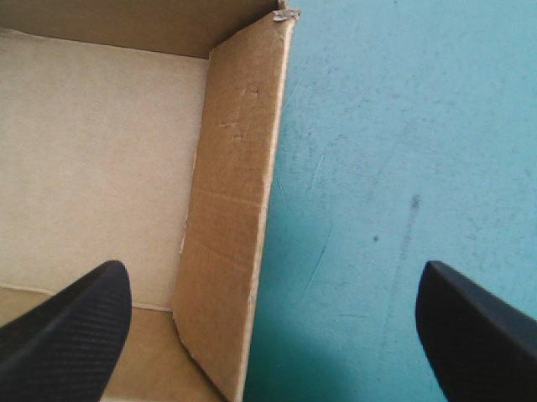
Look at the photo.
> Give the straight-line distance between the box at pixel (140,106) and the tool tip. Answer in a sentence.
The box at pixel (140,106) is located 0.210 metres from the end effector's fingertips.
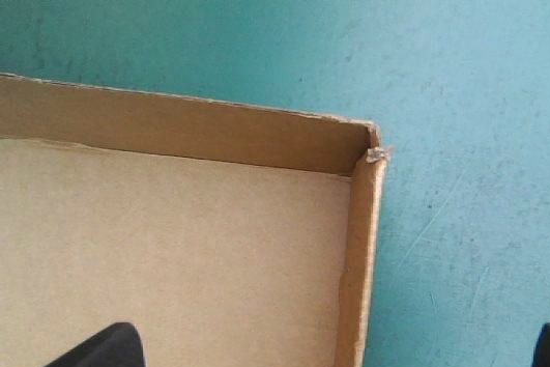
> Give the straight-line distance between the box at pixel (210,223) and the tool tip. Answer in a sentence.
The box at pixel (210,223) is located 0.209 metres from the end effector's fingertips.
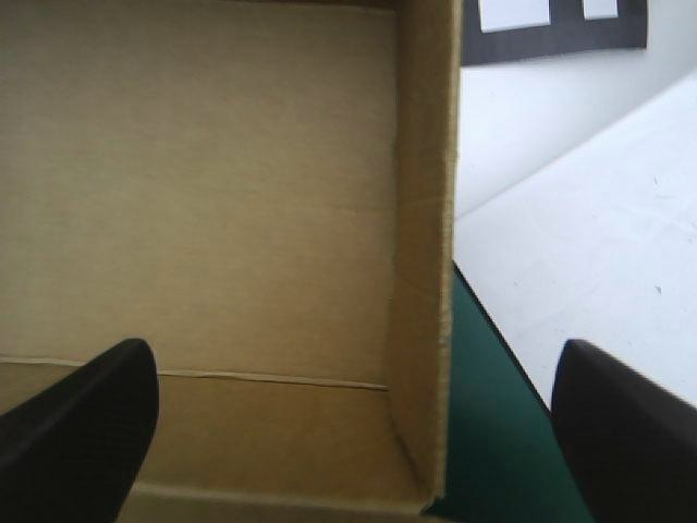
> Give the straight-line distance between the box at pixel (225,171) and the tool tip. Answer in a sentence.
The box at pixel (225,171) is located 0.163 metres from the end effector's fingertips.
